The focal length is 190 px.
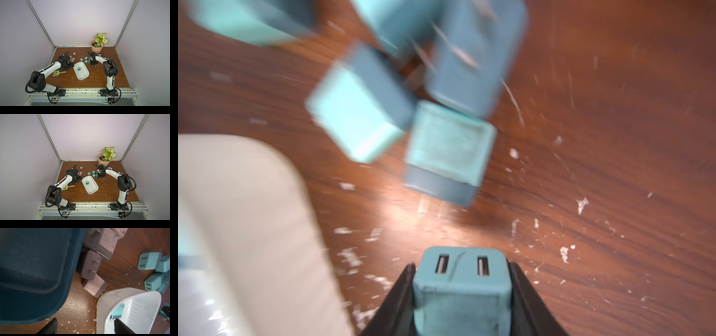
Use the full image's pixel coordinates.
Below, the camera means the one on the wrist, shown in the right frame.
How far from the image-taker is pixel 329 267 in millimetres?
163

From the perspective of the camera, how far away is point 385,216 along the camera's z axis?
5.78 inches

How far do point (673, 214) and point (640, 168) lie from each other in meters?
0.04

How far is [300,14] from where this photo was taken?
0.10 meters

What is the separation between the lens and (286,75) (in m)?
0.12

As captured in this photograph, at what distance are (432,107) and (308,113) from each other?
0.10m

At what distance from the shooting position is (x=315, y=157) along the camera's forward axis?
14.0 cm

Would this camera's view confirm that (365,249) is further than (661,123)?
Yes

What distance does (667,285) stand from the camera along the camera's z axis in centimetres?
14.0

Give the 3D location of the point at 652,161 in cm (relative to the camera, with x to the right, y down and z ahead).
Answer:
(12.8, -0.4, 12.0)

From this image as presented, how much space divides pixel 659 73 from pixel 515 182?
9.9 centimetres

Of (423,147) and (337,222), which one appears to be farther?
(337,222)

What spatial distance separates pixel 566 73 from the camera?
0.367 ft

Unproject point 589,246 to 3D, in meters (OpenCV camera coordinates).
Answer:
(0.102, 0.053, 0.138)

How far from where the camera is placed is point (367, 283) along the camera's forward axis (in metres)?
0.16

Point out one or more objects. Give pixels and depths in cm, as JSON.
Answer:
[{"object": "teal plug", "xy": [461, 294], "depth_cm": 6.5}]

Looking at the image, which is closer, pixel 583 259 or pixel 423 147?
pixel 423 147

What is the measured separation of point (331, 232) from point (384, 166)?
72 millimetres
